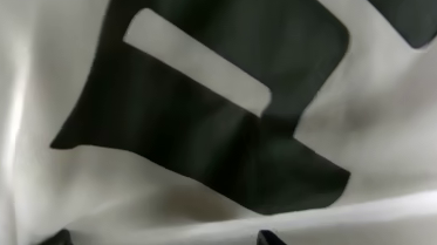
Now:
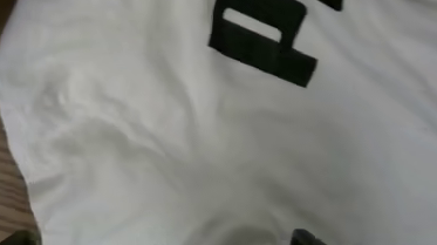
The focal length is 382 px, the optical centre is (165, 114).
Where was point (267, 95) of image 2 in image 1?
[295, 237]
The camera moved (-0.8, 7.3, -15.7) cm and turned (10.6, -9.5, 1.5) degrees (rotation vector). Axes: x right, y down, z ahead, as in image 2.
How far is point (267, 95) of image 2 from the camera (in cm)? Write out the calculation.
In image 1: (295, 237)
Lens distortion: small
Without the rotation = (295, 237) rotated by (-10.6, 9.5, -1.5) degrees = (391, 330)
Disparity in y = 330 - 95 = 235 px
Pixels from centre = 330 - 114 = 216 px
Depth = (focal length * move down - pixels from centre * move ahead) / disparity = (382 * 7.3 - 216 * (-15.7)) / 235 = (2788.6 - (-3391.2)) / 235 = 6179.8 / 235 = 26.3 cm
